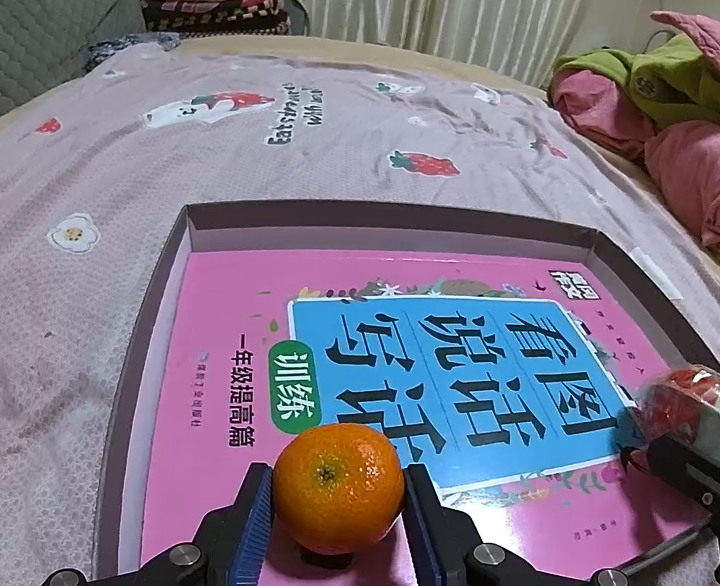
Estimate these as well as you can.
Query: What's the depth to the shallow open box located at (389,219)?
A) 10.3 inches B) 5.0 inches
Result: A
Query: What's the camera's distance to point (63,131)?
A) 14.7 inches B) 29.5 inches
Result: A
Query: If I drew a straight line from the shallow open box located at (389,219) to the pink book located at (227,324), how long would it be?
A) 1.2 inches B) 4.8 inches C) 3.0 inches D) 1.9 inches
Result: B
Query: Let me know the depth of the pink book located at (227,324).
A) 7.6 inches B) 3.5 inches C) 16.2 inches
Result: A
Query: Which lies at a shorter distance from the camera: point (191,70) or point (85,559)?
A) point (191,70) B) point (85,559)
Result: B
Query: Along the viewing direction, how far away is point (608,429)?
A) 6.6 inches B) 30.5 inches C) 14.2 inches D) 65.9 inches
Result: A
